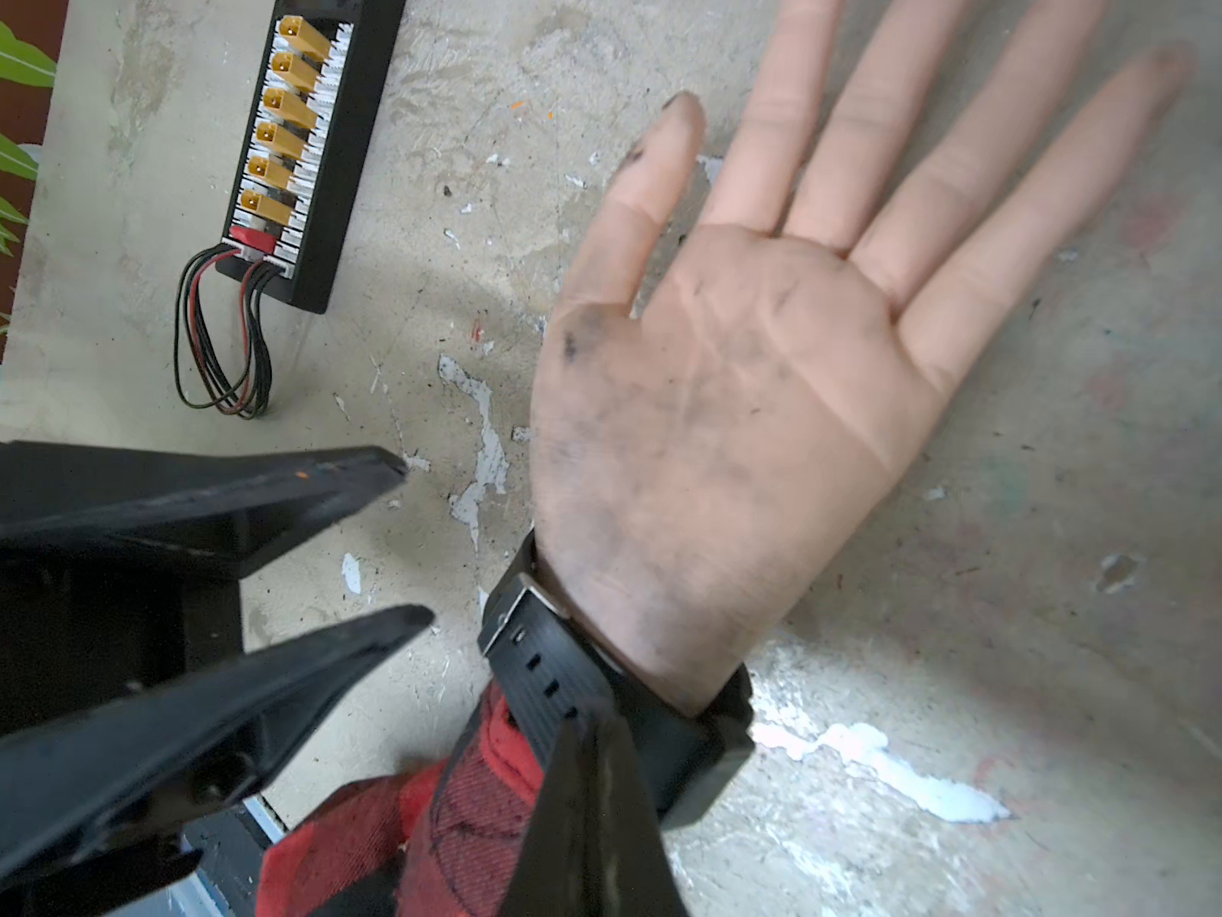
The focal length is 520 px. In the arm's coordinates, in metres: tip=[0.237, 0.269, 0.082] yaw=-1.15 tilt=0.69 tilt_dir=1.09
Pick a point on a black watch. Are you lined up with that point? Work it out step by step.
Black watch: pixel (544, 659)
Where the gripper would land if lowered vertically: (621, 717)
Offset right in the image ≈ -0.018 m
Offset up in the image ≈ 0.009 m
Image right, in the arm's axes = (cos(yaw), sin(yaw)) = (cos(-1.15), sin(-1.15)) = (0.408, -0.913)
Image up, in the arm's axes = (-sin(yaw), cos(yaw)) = (0.913, 0.408)
Move = offset right × image right + offset up × image up = -0.018 × (0.408, -0.913) + 0.009 × (0.913, 0.408) = (0.001, 0.020) m
Target = tip + move = (0.237, 0.269) + (0.001, 0.020) = (0.238, 0.289) m
Distance to move = √(0.001² + 0.020²) = 0.02002 m
Lined up (within 0.02 m)? 0.02002 ≥ 0.02, so no
